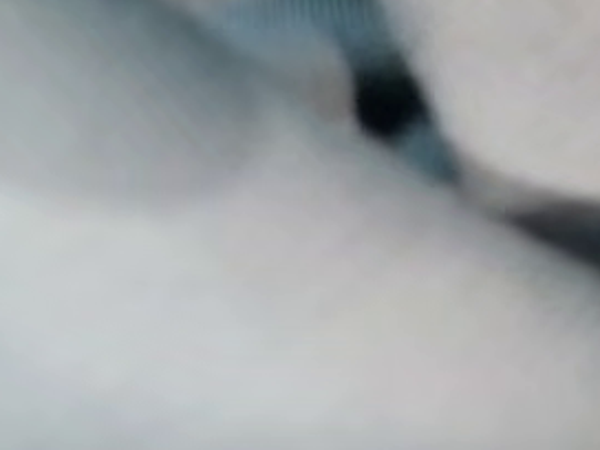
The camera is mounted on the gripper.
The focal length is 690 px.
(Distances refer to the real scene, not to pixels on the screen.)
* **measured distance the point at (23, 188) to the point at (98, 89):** 2 cm
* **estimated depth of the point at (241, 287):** 6 cm
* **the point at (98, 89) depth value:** 7 cm
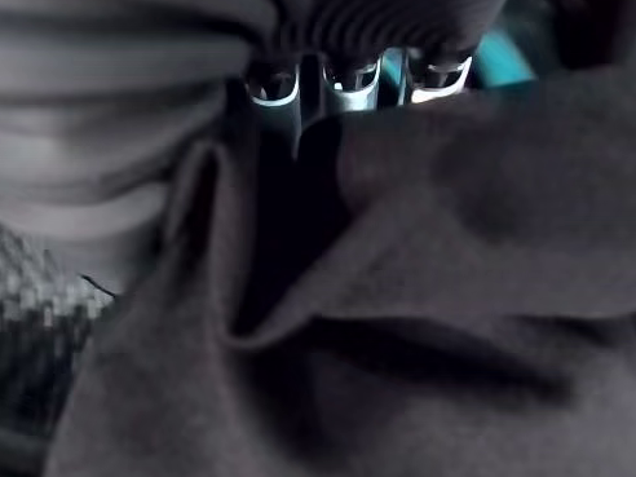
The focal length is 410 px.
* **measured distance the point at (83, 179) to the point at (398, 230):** 7 cm
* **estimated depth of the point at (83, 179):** 8 cm
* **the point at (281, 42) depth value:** 9 cm
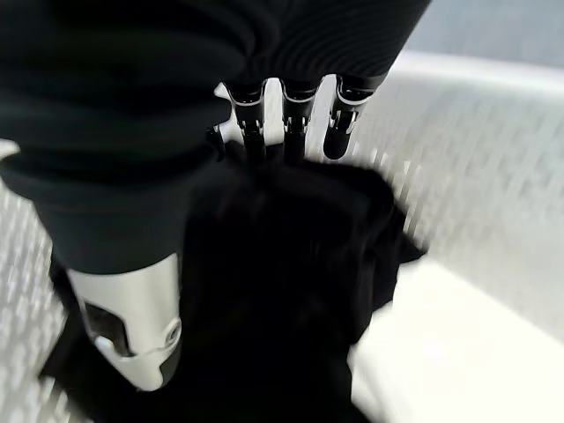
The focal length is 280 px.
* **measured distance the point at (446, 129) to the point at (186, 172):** 23 cm
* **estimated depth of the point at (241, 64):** 7 cm
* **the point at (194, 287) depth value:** 15 cm
